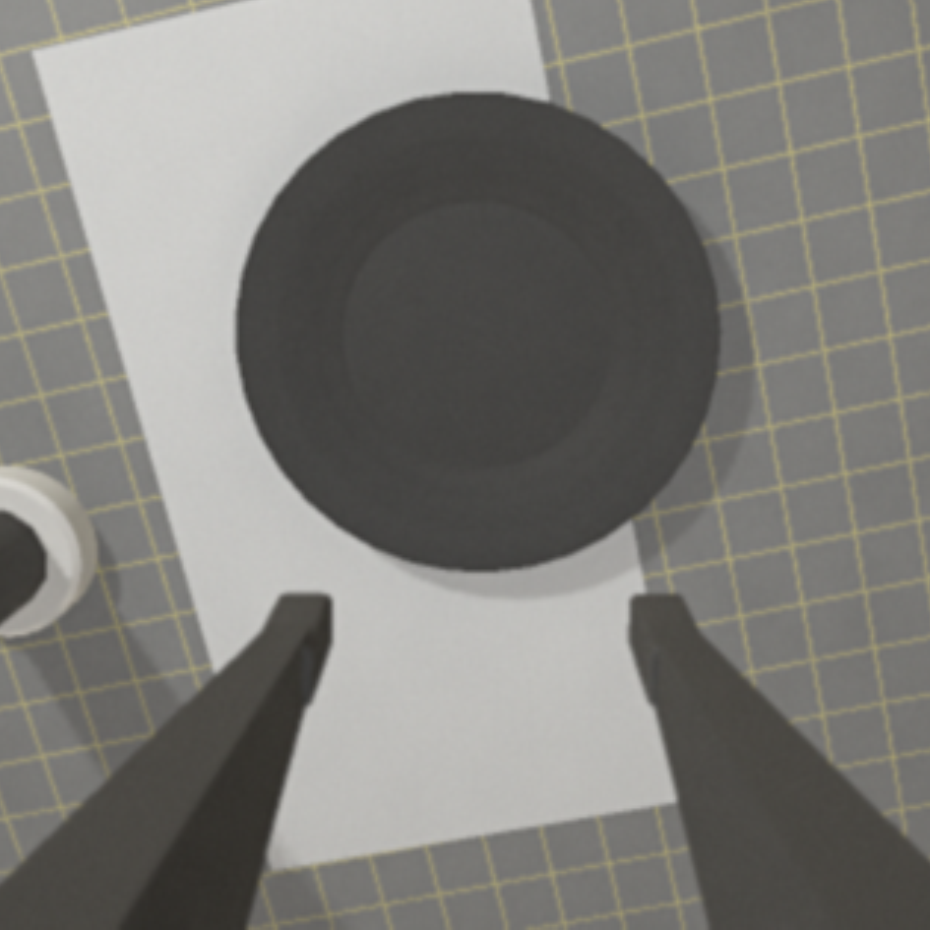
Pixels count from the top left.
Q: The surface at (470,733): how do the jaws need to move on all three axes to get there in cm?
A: 0.8 centimetres to the left / 23.7 centimetres down / 31.5 centimetres forward
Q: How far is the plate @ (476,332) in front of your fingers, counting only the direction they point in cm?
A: 31.4 centimetres
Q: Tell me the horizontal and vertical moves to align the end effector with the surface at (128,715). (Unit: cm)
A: 20.4 centimetres to the left / 22.9 centimetres down
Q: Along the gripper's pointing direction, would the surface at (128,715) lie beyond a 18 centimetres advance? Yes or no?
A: yes
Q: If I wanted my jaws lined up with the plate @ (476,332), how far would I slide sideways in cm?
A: 0.4 centimetres to the left
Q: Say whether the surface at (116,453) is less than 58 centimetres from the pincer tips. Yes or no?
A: yes
